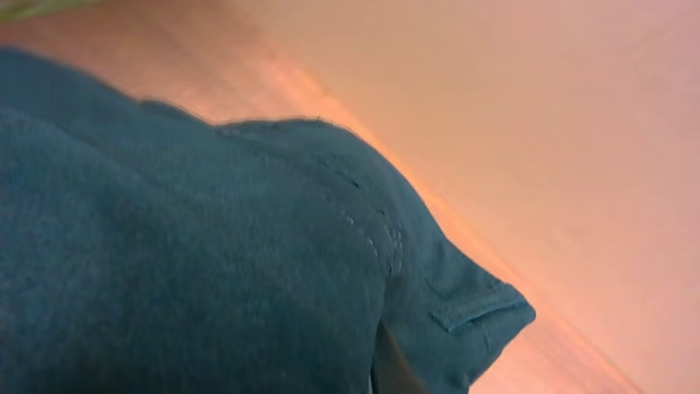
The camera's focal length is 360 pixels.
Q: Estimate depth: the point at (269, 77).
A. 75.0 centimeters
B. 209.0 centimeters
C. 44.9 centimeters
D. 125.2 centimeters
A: C. 44.9 centimeters
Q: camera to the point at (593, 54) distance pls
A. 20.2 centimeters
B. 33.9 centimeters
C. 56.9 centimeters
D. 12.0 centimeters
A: B. 33.9 centimeters
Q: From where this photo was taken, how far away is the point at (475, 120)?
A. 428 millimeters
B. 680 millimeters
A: A. 428 millimeters
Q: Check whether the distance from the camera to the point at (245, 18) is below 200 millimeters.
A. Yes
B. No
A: B. No
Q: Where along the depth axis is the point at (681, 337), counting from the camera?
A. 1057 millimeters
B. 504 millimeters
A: B. 504 millimeters
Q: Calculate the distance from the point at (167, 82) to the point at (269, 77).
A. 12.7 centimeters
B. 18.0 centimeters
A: A. 12.7 centimeters
